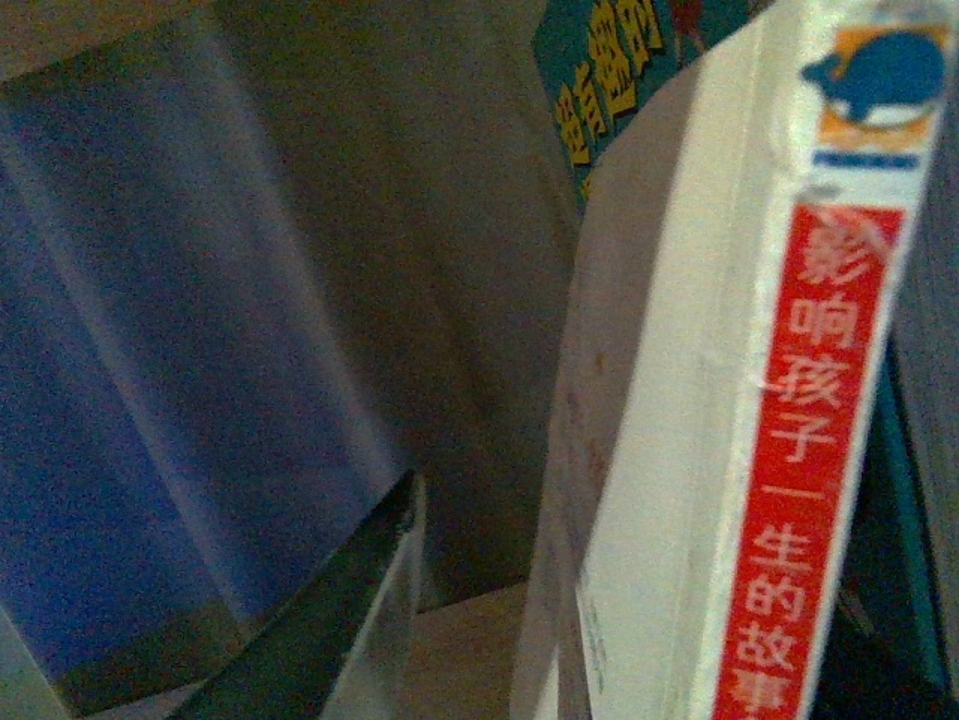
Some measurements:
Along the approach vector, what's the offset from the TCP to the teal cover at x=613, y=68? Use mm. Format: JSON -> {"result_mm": 103}
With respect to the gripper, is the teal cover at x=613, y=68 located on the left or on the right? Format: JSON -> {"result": "right"}
